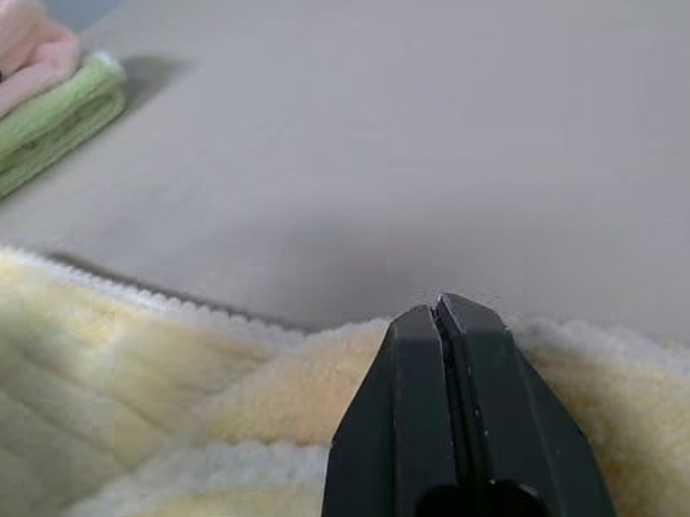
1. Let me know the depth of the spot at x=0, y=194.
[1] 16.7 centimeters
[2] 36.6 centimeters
[2]
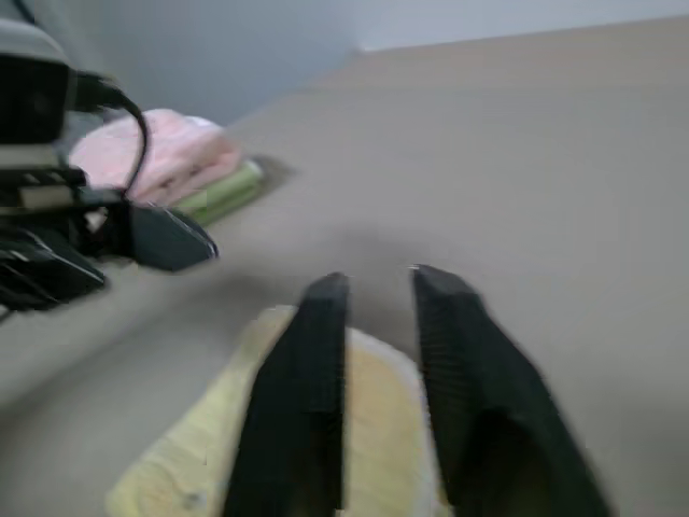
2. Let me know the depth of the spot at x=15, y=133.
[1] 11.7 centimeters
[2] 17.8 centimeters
[2]
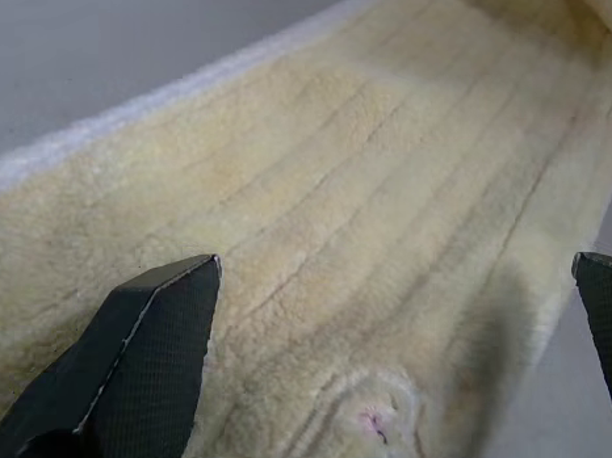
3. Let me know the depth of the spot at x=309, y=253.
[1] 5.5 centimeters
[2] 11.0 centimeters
[2]
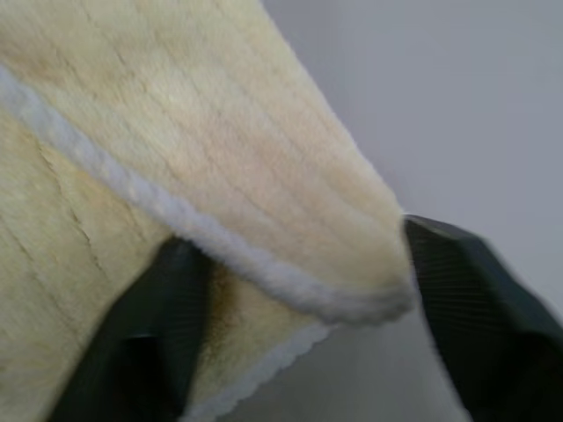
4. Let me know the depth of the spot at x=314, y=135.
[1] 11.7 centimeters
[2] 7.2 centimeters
[1]
